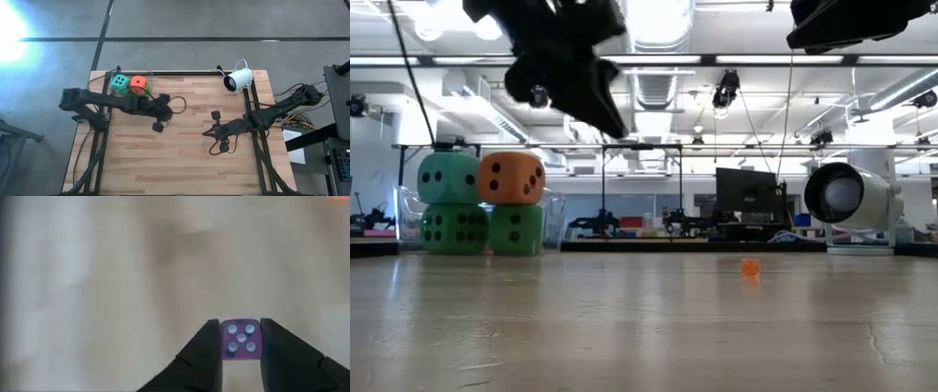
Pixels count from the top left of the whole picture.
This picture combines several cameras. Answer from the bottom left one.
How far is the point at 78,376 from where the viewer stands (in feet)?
1.056

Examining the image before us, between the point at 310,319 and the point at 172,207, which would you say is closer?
the point at 310,319

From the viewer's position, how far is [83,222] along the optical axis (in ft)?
1.235

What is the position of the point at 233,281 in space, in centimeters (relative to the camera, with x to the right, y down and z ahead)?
(5.3, -1.1, 26.5)

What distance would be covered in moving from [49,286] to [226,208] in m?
0.229

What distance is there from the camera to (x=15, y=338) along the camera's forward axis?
380 millimetres

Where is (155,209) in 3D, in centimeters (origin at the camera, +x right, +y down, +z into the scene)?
(-2.1, -9.3, 32.8)

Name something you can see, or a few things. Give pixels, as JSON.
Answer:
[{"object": "tiny purple die", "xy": [239, 339]}]

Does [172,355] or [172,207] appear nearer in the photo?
[172,355]

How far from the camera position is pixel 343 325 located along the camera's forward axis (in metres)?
0.213

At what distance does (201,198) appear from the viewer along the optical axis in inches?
11.93

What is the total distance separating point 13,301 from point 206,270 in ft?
0.853

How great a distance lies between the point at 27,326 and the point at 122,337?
0.138m

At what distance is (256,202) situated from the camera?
0.890 ft

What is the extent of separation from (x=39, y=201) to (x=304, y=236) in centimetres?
35.7

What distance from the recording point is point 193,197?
308 millimetres

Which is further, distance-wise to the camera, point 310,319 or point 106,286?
point 106,286

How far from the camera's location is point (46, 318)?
364 millimetres
